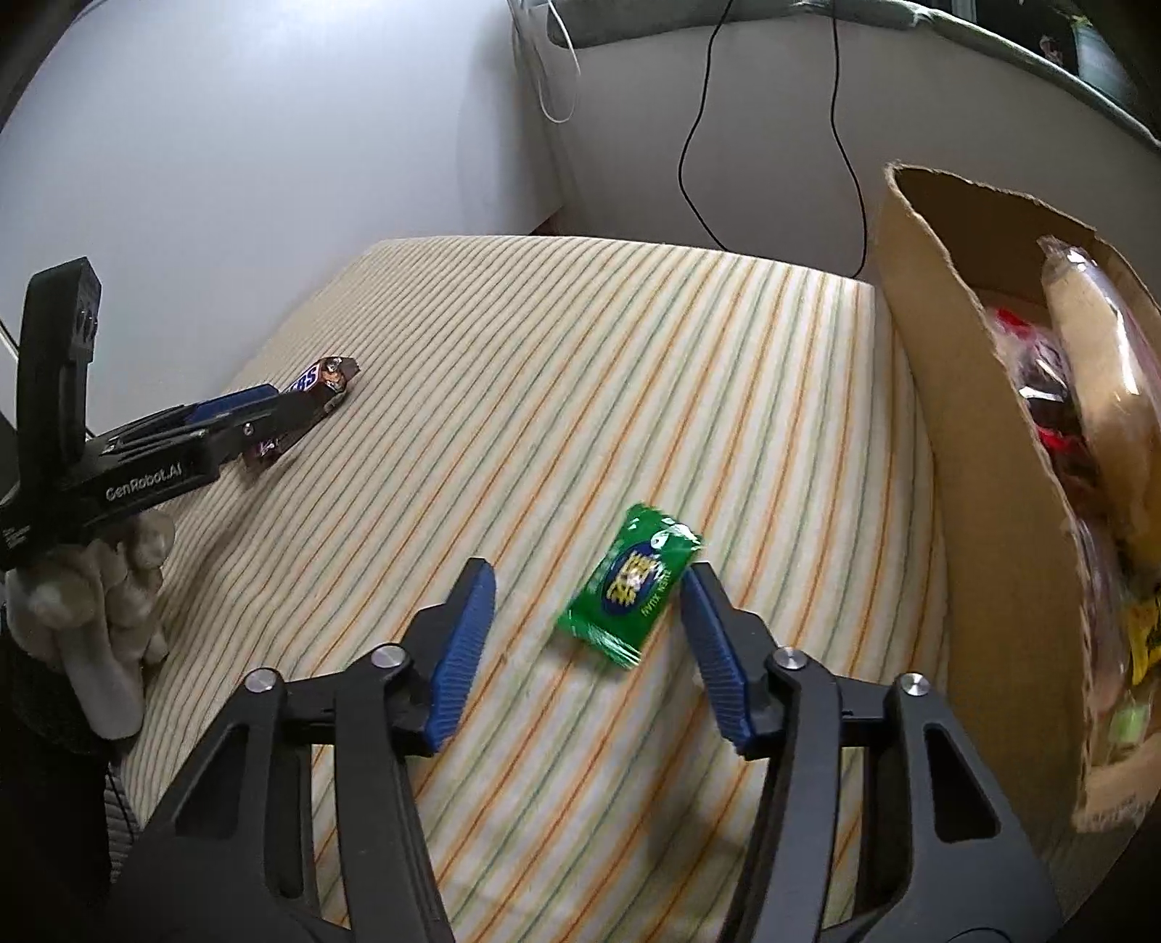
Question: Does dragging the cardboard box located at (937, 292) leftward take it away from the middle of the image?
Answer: no

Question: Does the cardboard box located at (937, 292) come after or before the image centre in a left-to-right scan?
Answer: after

